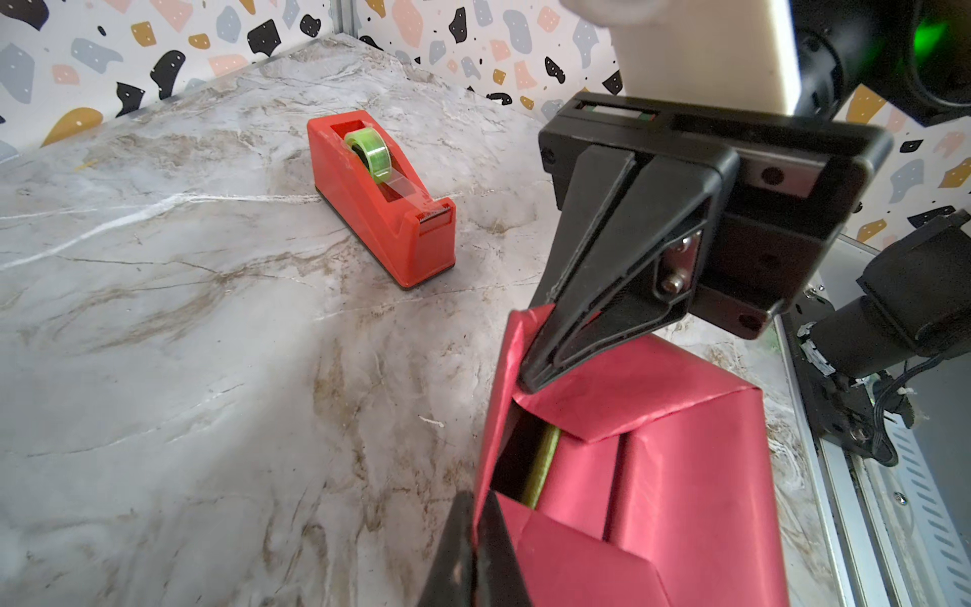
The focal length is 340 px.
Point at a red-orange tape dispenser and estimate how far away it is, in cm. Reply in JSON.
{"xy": [383, 201], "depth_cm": 27.4}
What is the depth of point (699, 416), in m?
0.120
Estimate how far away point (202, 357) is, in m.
0.230
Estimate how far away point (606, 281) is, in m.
0.106
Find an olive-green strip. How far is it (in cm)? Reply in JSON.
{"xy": [542, 461], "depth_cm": 10.8}
